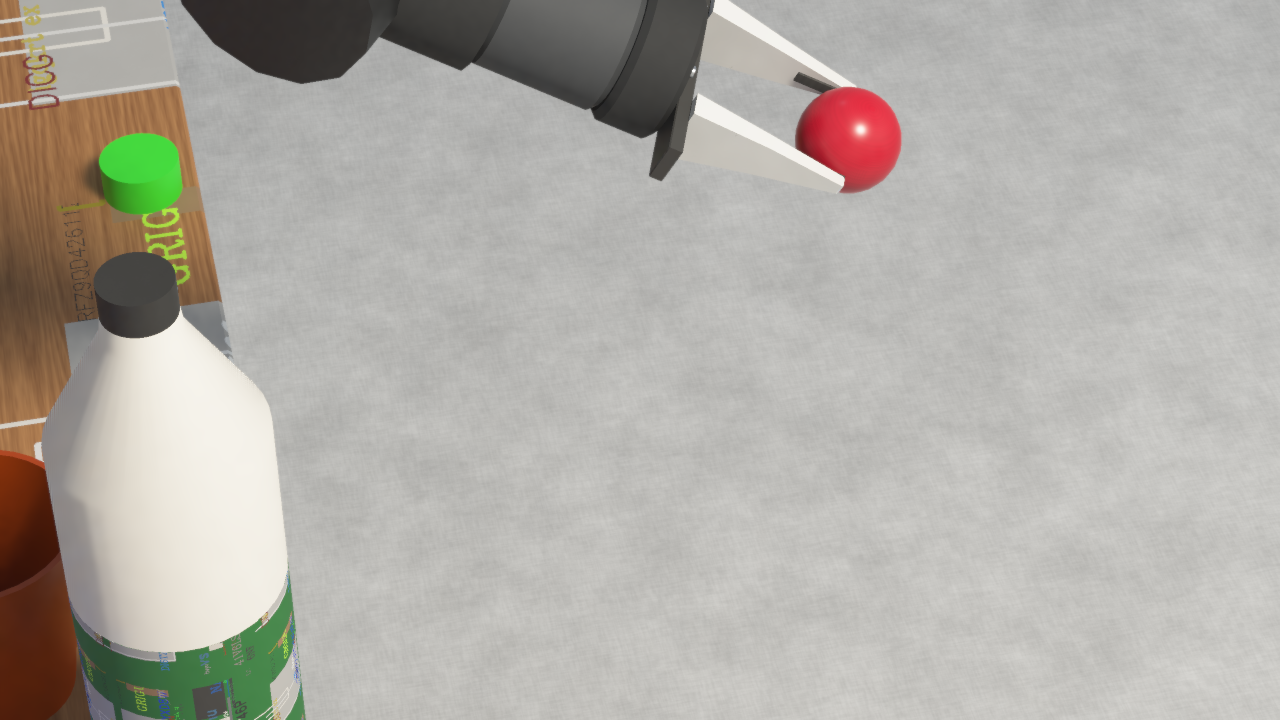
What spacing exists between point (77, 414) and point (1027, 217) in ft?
5.470

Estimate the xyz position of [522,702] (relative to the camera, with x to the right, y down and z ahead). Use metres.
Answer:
(-0.087, 0.255, 2.339)

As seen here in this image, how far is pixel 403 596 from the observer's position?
95.14 inches

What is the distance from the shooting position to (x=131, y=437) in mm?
1164

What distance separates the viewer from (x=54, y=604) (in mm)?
1349

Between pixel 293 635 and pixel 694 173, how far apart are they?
1542 mm

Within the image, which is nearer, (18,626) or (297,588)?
(18,626)

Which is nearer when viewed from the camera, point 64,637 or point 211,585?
point 211,585

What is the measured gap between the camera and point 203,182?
9.107 ft

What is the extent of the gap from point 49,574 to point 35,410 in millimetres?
230

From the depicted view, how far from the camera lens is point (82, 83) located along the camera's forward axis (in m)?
1.734

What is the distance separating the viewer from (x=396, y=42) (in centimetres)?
121.6

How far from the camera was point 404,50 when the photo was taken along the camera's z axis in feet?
9.561

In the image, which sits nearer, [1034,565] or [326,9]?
[326,9]

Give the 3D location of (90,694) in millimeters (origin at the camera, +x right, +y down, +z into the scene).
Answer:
(-223, 136, 1275)

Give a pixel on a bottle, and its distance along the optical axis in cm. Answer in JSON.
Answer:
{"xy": [170, 516], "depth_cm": 117.4}

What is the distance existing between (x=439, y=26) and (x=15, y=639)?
0.346m

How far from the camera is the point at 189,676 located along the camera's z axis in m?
1.236

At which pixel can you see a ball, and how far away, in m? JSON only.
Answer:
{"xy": [851, 136], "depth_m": 1.239}
